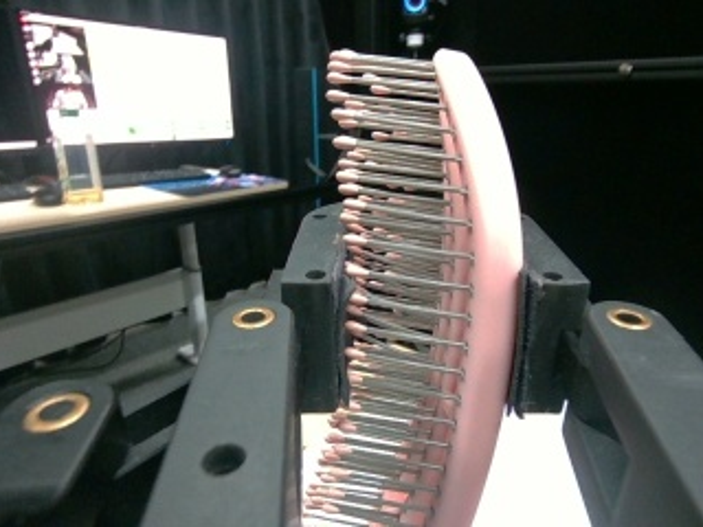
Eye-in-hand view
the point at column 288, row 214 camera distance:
2.6 meters
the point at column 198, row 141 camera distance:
1.6 meters
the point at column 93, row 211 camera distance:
1.1 meters
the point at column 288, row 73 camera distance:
2.2 meters
